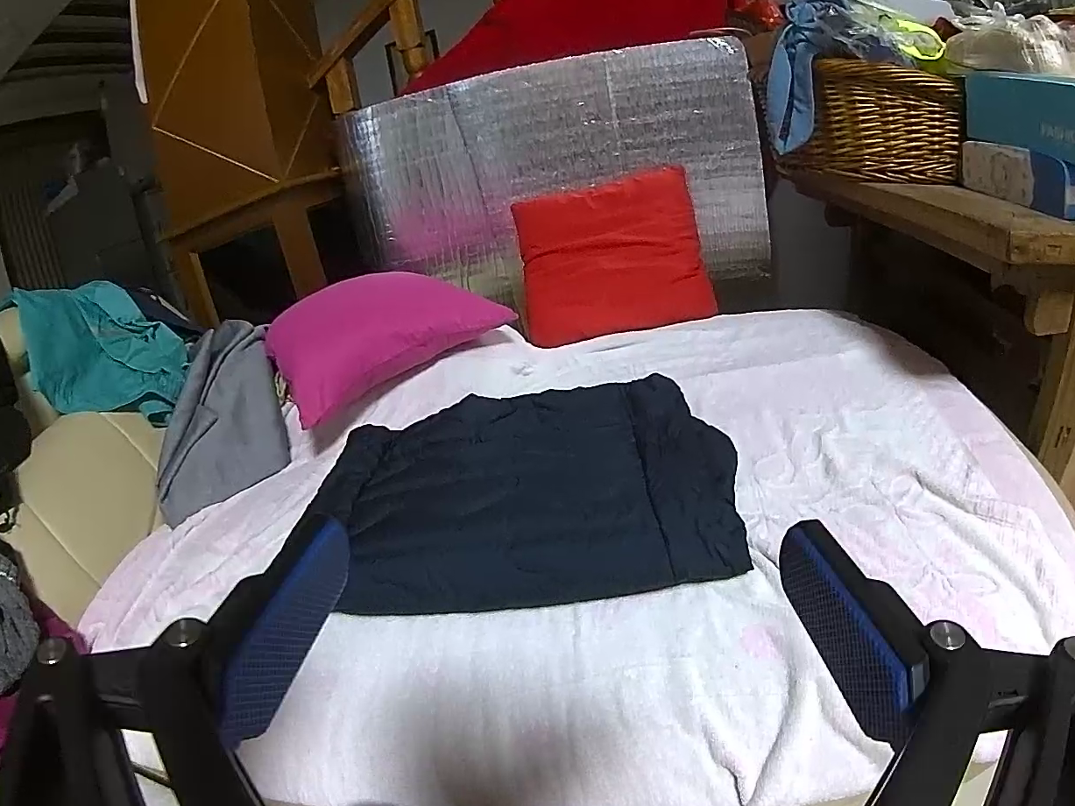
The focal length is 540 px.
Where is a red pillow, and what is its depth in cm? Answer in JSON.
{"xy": [611, 258], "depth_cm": 113.5}
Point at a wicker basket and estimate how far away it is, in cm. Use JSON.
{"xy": [883, 123], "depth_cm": 70.8}
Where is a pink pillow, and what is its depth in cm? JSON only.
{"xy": [357, 333], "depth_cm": 83.8}
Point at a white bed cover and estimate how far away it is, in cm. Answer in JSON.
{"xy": [693, 701], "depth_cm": 34.7}
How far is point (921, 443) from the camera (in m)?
0.533
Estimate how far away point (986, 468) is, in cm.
46.3
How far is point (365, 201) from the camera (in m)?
1.273
